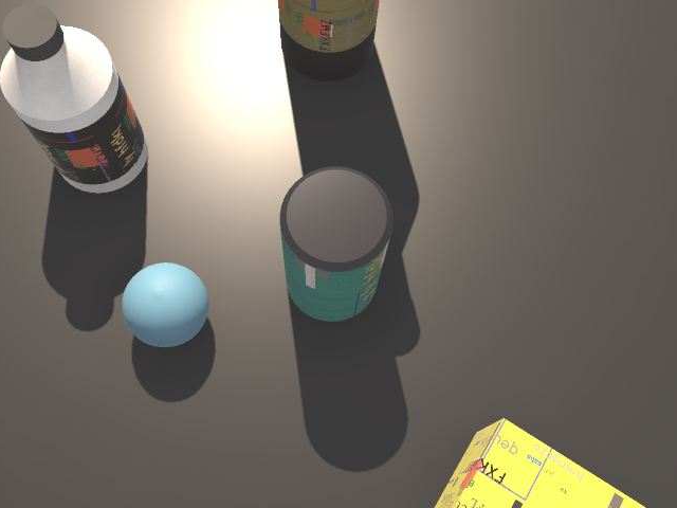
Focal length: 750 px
Operator: What's the camera depth reading for the ball at 165,305?
Options: 94.1 centimetres | 47.8 centimetres
Robot: 47.8 centimetres
Operator: Determine whether the spot at pixel 383,72 or the can at 334,241 is closer to the camera.
Options: the spot at pixel 383,72 | the can at 334,241
Robot: the can at 334,241
Operator: Which object lies further away from the lens, the spot at pixel 668,197 or the bottle at 71,101?
Options: the spot at pixel 668,197 | the bottle at 71,101
Robot: the spot at pixel 668,197
Operator: Check which of the spot at pixel 582,338 and the spot at pixel 311,180 is farther from the camera.
Options: the spot at pixel 311,180 | the spot at pixel 582,338
Robot: the spot at pixel 582,338
Operator: For the spot at pixel 257,429 and the spot at pixel 316,217, which is farther from the camera?
Options: the spot at pixel 316,217 | the spot at pixel 257,429
Robot: the spot at pixel 257,429
Operator: How far do you reckon the ball at 165,305 is from the can at 334,241?
Options: 12.7 centimetres | 6.2 centimetres
Robot: 12.7 centimetres
